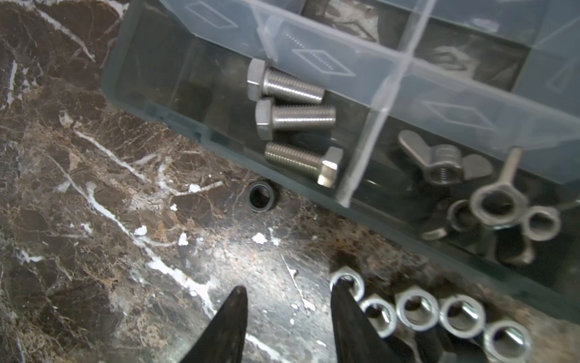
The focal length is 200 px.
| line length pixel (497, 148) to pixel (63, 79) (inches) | 13 |
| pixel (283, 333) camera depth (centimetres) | 15 |
